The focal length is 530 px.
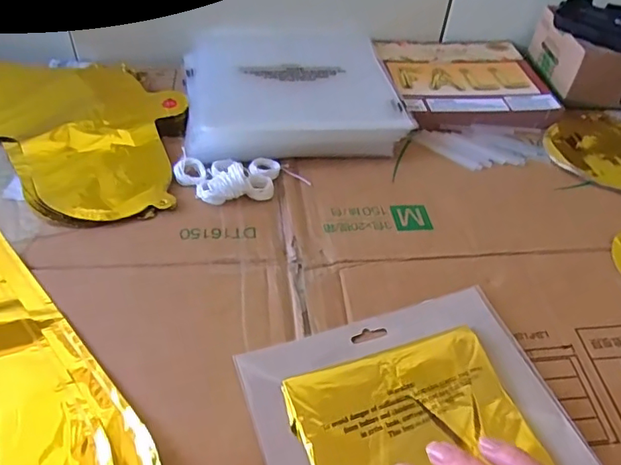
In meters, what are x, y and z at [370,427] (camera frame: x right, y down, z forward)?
(0.038, 0.124, 0.334)

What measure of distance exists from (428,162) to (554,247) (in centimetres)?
14.6

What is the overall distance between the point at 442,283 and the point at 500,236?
8.3cm

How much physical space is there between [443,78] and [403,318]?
35.2 cm

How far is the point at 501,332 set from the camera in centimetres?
39.0

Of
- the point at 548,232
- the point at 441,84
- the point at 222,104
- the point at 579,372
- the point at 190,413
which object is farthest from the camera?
the point at 441,84

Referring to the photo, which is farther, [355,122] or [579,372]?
[355,122]

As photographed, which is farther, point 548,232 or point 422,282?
point 548,232

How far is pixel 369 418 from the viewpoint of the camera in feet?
1.107

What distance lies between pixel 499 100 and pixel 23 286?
514mm

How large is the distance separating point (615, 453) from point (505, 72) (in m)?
0.466

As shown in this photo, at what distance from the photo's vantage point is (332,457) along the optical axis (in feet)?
1.059

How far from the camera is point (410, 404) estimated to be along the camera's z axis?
34.3 centimetres

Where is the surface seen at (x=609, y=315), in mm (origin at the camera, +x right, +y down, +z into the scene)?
(235, 66, 414)

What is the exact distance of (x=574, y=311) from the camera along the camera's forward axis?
1.363 ft

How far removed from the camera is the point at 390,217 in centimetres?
47.6

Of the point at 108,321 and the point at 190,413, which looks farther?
the point at 108,321

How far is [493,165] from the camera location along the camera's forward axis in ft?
1.769

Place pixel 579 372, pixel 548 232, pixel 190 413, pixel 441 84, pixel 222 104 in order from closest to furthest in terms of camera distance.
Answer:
pixel 190 413, pixel 579 372, pixel 548 232, pixel 222 104, pixel 441 84

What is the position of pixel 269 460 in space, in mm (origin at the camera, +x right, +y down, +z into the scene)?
(-25, 139, 320)

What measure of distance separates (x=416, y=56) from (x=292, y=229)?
13.23 inches

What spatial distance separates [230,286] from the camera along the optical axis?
41.1 cm

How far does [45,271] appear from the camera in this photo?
41.1cm
